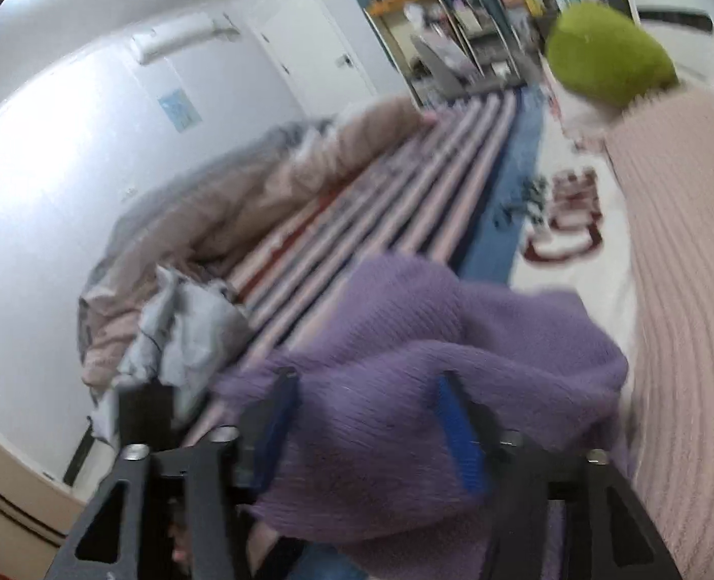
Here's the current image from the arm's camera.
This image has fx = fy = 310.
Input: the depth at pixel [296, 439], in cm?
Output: ~11.3 centimetres
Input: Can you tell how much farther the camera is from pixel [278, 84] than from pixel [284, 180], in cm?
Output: ~218.2 centimetres
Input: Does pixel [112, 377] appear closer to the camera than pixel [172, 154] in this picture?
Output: Yes
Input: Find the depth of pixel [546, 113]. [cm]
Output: ~61.0 centimetres
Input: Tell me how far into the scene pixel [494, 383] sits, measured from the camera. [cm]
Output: ~11.9 centimetres
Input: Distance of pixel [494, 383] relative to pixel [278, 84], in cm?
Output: ~388.1 centimetres
